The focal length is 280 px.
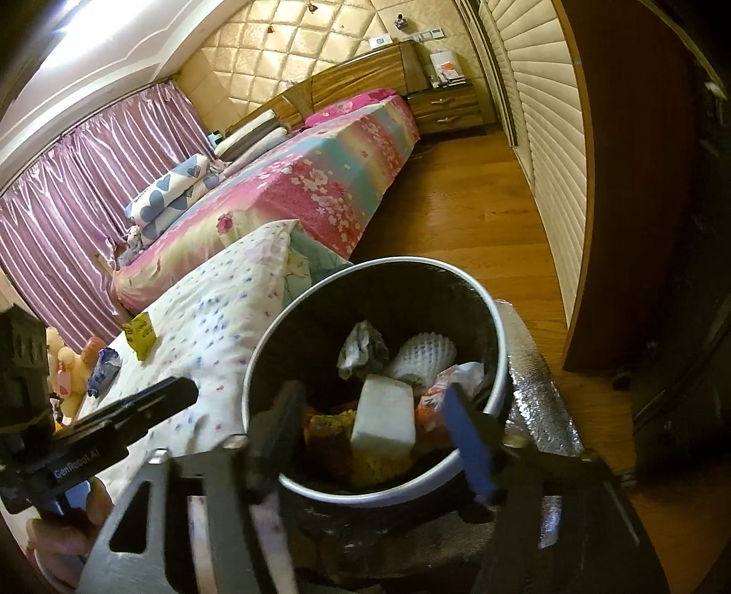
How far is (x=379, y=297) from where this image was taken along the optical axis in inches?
9.77

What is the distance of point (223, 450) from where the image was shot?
68 mm

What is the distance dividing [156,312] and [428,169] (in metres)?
1.488

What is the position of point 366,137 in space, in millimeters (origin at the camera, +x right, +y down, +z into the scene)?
(-22, -759, 1035)

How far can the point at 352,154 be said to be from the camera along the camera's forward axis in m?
0.928

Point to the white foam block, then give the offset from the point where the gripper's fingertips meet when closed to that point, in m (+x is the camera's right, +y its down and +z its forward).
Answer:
[386, 414], offset (0.011, 0.043, 0.085)

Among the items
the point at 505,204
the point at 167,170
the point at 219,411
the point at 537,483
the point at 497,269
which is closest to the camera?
the point at 537,483

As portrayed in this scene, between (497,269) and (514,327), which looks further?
(497,269)

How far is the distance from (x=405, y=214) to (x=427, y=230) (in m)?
0.188

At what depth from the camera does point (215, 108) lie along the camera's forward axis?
2.021m

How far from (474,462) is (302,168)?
836 millimetres

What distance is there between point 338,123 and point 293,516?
1.387 metres

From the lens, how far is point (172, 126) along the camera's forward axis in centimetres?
182.5

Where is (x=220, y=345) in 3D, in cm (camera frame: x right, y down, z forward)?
(-13.2, 2.6, 22.0)

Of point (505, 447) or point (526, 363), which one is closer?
point (505, 447)

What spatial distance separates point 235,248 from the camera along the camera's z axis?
377mm

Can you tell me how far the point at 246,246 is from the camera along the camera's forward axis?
0.351 metres

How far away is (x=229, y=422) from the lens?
0.543 ft
